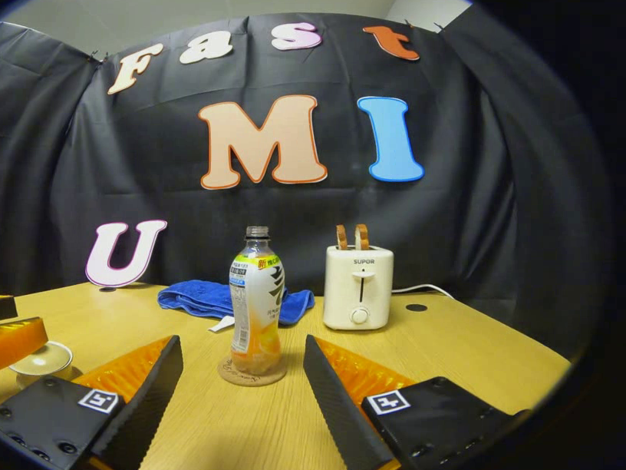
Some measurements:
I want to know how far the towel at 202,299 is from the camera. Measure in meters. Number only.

0.554

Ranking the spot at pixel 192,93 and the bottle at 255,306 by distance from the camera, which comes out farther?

spot at pixel 192,93

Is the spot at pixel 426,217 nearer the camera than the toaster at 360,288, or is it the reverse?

toaster at 360,288

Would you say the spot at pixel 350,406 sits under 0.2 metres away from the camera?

yes

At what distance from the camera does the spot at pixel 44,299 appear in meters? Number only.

0.340

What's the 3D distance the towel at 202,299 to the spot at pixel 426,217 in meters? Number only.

0.722

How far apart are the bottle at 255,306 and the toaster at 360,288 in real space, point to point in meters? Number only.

0.264

